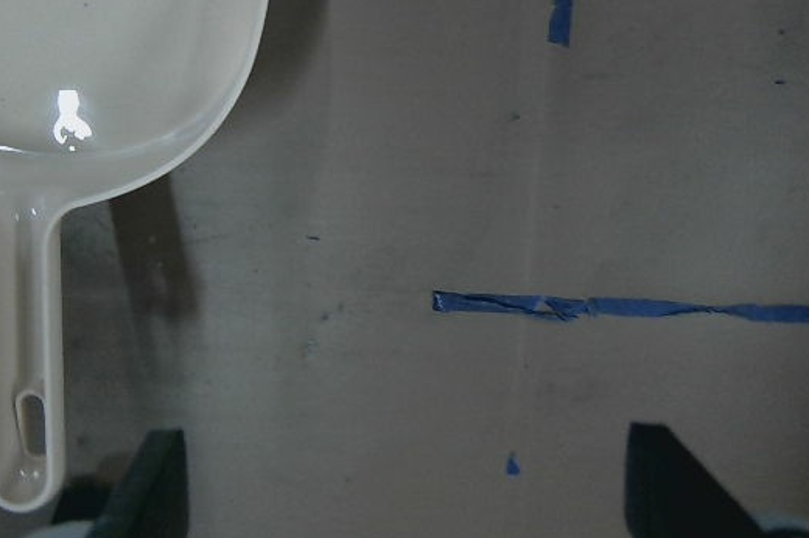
### What's the sideways correction so the jaws line up with the handle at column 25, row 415? Give it in centimetres.
14.9 to the left

### Robot, how far forward along the gripper's pointing direction is the handle from your fingertips? Give it in centimetres.
14.1

